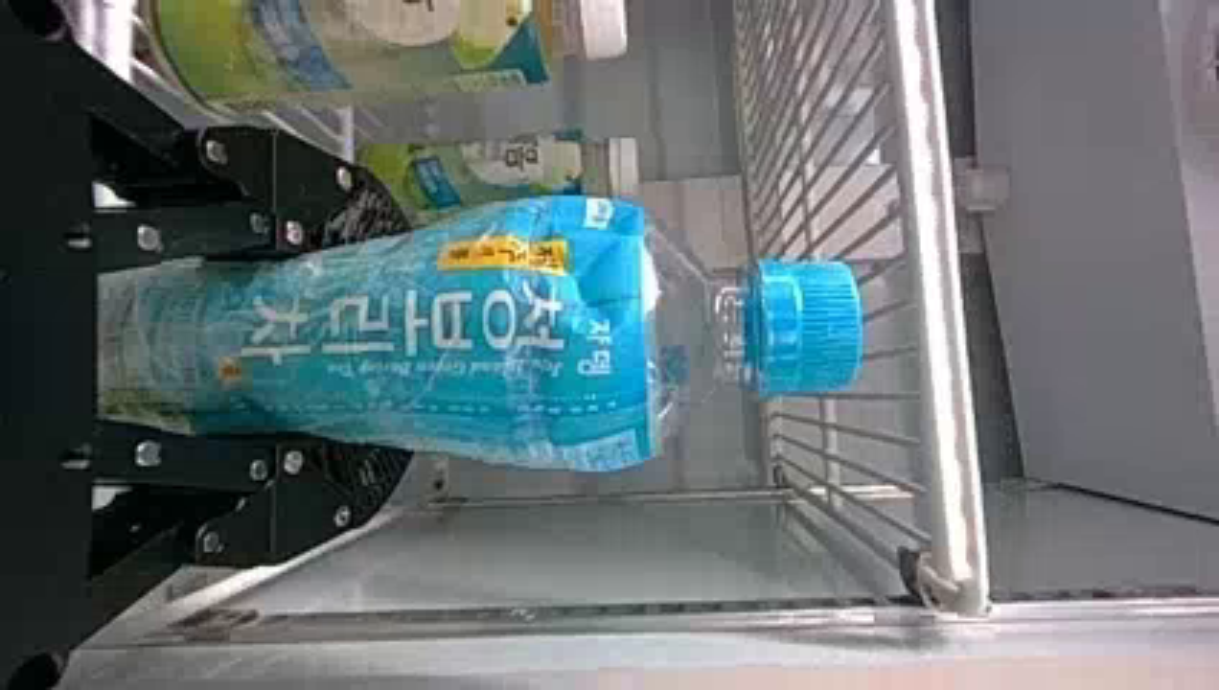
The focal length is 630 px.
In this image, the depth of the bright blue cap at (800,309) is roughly 13.4 cm.
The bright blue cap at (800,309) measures 2.4 cm across.
